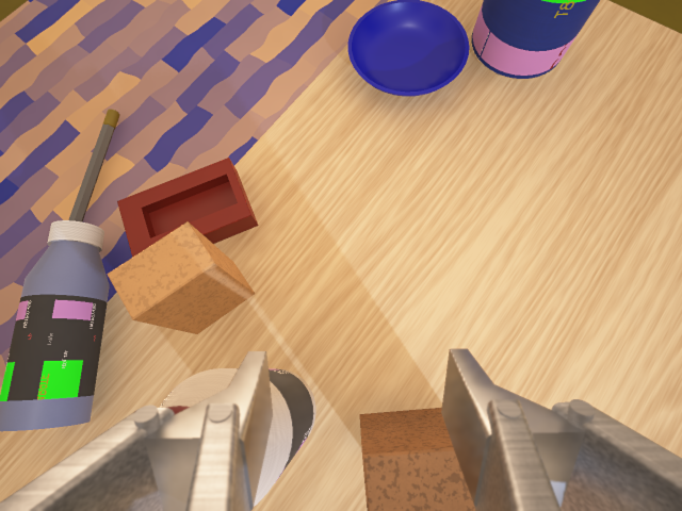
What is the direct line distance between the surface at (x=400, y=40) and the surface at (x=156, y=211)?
238 millimetres
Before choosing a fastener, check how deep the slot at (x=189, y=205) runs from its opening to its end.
10 millimetres
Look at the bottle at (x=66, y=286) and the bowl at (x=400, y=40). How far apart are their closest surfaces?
215 millimetres
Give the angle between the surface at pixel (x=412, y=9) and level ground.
55°
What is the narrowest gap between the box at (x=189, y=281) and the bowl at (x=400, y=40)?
166 millimetres
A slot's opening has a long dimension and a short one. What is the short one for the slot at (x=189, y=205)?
25 millimetres
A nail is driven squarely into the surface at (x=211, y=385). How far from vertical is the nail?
68°
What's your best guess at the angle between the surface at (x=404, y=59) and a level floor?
0°
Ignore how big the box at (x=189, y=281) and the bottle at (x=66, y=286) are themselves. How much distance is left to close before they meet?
39 millimetres
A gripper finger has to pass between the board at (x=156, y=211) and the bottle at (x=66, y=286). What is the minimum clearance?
14 millimetres
